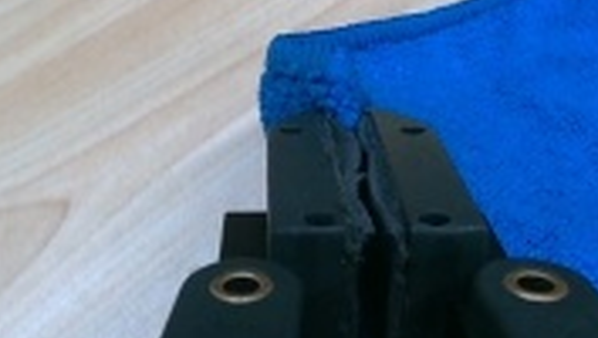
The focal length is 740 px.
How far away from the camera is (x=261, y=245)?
0.317ft

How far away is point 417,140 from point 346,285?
0.031 m

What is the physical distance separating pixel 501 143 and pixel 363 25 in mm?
47

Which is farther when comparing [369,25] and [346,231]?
[369,25]

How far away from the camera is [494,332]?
0.236 ft

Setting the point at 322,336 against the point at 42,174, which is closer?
the point at 322,336

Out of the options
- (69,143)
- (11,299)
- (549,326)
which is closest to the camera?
(549,326)

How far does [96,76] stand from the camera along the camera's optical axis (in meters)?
0.189

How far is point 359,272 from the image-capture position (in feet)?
0.304

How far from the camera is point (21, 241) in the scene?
0.163 meters

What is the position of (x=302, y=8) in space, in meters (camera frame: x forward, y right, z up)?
(0.200, 0.001, 0.043)

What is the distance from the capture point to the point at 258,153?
175mm

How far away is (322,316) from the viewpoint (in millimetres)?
87

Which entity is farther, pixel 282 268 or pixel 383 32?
pixel 383 32

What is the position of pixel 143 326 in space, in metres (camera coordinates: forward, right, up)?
(0.152, -0.032, -0.033)

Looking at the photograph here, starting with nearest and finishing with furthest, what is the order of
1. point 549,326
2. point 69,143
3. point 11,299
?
point 549,326, point 11,299, point 69,143

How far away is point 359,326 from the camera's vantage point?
9.5cm

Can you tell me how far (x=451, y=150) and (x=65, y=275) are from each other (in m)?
0.091

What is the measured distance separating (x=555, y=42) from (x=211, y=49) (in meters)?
0.089

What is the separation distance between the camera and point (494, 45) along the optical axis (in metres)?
0.190

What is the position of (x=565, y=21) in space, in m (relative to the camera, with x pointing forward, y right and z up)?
(0.194, 0.070, 0.039)

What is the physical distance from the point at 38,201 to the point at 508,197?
10.7cm
